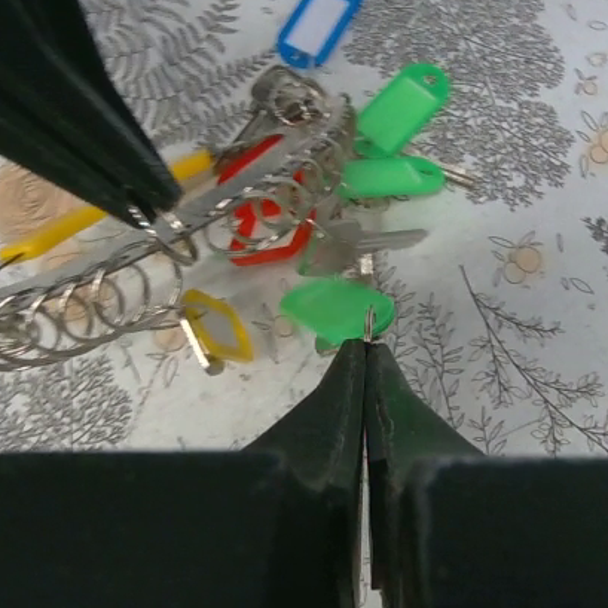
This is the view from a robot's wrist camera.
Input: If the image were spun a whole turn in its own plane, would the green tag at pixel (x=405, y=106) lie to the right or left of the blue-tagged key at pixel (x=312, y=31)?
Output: right
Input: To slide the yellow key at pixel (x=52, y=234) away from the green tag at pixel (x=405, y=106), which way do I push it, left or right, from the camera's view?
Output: left
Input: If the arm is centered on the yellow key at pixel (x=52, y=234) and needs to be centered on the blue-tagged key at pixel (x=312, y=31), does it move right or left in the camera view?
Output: right
